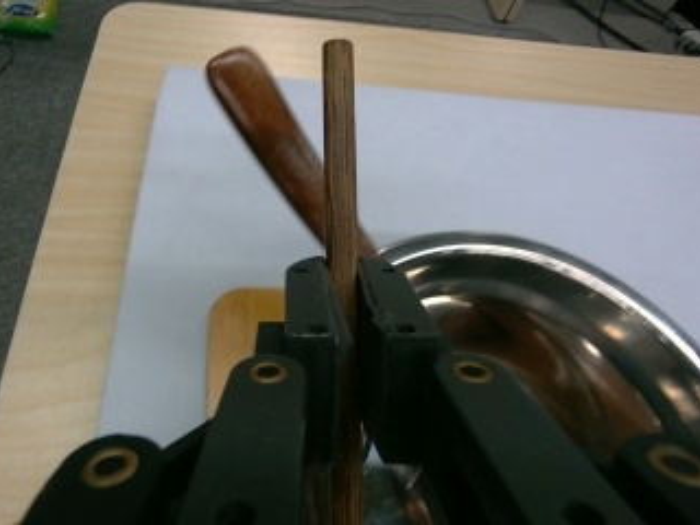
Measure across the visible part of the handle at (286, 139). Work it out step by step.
Physical size ~ 1.2 cm
Edge pixels: (258, 156), (302, 131)
Size in the image = sqrt((302 - 258)**2 + (156 - 131)**2) = 51 px
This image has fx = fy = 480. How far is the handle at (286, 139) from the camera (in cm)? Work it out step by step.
Depth = focal length * physical size / size in the image = 480 * 1.2 / 51 = 11.3 cm
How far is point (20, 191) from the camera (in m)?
0.961
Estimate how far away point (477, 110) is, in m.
0.258
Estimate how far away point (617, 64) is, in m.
0.335
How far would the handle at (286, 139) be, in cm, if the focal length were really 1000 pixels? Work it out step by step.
Depth = focal length * physical size / size in the image = 1000 * 1.2 / 51 = 23.5 cm
